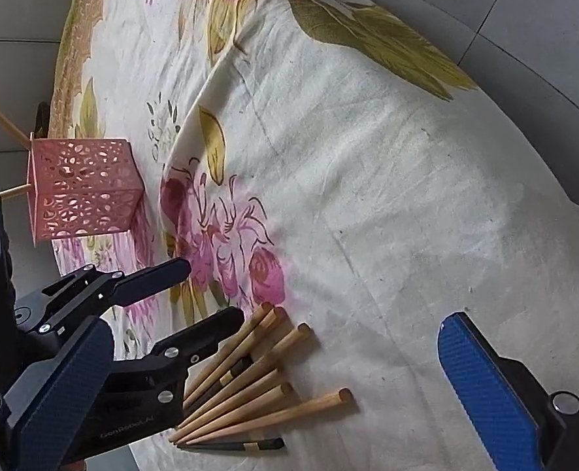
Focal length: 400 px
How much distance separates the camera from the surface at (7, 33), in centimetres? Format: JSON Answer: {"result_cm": 82.0}
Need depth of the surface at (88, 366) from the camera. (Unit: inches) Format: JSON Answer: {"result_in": 3.6}
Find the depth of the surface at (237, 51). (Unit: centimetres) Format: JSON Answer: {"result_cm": 21.1}
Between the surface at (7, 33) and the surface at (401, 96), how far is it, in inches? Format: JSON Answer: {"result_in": 46.5}
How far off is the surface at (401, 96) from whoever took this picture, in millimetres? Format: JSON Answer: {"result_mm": 150}
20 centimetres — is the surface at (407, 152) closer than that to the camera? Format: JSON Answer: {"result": true}
